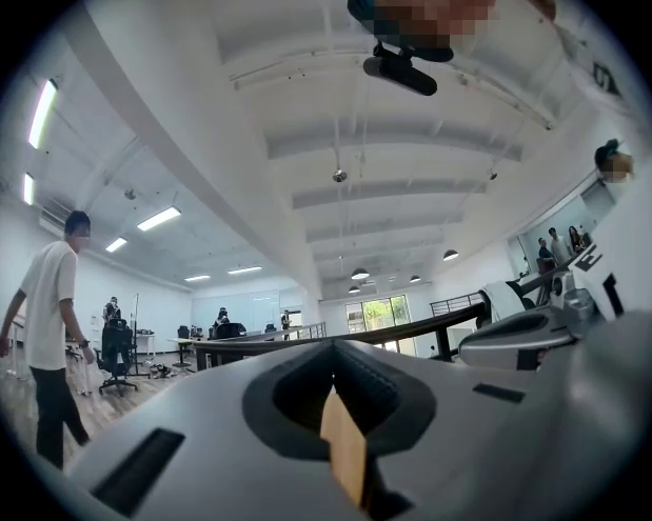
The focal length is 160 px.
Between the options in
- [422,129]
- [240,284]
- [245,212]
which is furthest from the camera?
[240,284]

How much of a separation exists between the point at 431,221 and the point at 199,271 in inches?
328.07

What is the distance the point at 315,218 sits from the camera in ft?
13.779

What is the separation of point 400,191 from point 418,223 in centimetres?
177.6

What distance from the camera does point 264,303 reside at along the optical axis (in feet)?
17.364

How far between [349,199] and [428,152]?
1.944 m

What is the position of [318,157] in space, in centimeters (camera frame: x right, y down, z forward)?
(-13.3, -180.2, 248.1)

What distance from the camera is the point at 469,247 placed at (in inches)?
178.55

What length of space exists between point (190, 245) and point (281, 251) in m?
3.791

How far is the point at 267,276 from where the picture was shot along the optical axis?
18.849 ft

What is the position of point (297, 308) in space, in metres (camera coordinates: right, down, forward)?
(-1.002, 1.707, 5.398)

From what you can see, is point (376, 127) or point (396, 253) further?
point (396, 253)

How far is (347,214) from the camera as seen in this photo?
3924 mm

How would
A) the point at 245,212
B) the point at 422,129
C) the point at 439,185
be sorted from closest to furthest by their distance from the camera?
the point at 245,212 < the point at 422,129 < the point at 439,185

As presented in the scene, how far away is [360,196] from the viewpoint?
342.6 centimetres

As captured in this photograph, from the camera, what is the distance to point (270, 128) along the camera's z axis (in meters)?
1.857

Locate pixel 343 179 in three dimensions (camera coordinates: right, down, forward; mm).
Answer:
(240, -1105, 2009)

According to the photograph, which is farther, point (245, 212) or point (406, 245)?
point (406, 245)

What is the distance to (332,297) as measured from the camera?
6.594 m

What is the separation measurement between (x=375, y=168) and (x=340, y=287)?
4.901 meters

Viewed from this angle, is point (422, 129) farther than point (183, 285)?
No

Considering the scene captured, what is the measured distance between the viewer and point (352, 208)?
3.957 m

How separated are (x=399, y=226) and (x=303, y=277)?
10.781 ft
